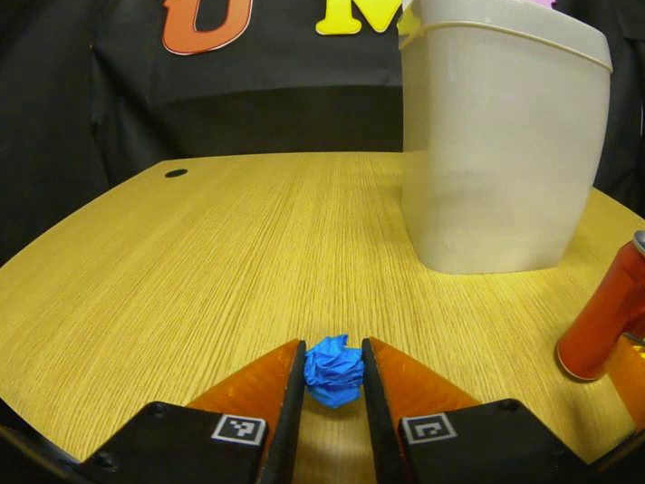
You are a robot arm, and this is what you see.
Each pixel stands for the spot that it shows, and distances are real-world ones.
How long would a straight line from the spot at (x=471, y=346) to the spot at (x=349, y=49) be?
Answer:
69.5 cm.
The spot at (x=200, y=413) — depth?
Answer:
6.9 cm.
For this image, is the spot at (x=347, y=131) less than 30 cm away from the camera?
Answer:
No.
